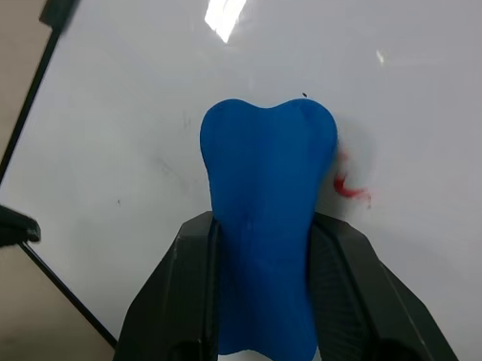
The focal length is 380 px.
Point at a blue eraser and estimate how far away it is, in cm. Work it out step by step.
Position in the image: (268, 158)
Opposite edges: (268, 108), (268, 357)
Apparent size = 357 - 108 = 249 px
True size ≈ 6.0 cm
Depth = focal length · true size / apparent size = 380 · 6.0 / 249 = 9.2 cm
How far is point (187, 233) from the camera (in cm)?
8.1
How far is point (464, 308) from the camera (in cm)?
9.4
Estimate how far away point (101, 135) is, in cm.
12.7
